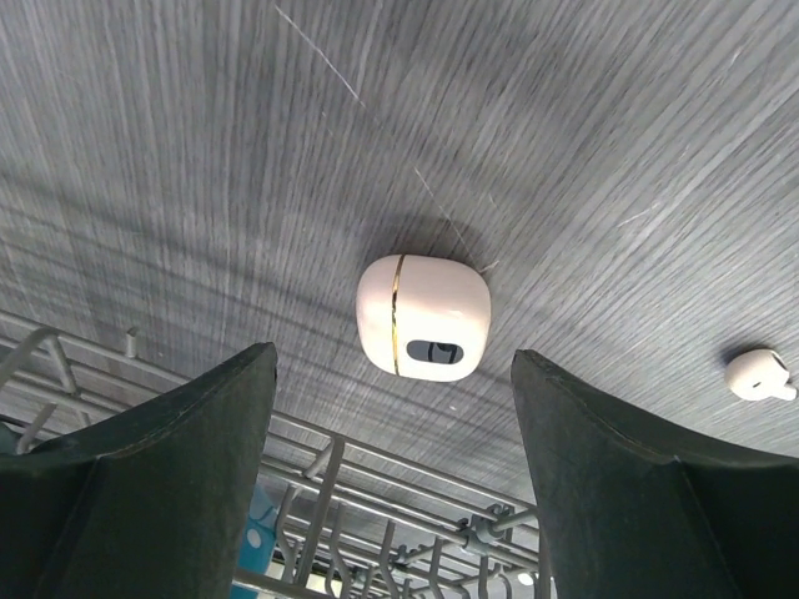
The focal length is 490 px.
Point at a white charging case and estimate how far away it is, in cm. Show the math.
Position in the image: (422, 306)
Edge pixels: (357, 309), (489, 326)
Size in pixels = √((489 − 357)² + (326 − 309)²) = 133 px
Real size ≈ 4.2 cm
Depth = focal length × real size / size in pixels = 490 × 4.2 / 133 = 15.5 cm
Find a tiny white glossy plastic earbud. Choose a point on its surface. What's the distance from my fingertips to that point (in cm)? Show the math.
Where the fingertips would meet: pixel (392, 358), depth ≈ 14.9 cm
Tiny white glossy plastic earbud: pixel (758, 374), depth ≈ 15.8 cm
Ahead = object depth − fingertip depth = 15.8 − 14.9 = 0.9 cm
Right of the fingertips ≈ 11.9 cm
Down from the fingertips ≈ 0.7 cm
Total distance = √(ahead² + right² + down²) = √(0.9² + 11.9² + 0.7²) = 12.0 cm
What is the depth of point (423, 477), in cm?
30.1
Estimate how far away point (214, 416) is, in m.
0.099
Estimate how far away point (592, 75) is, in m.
0.111
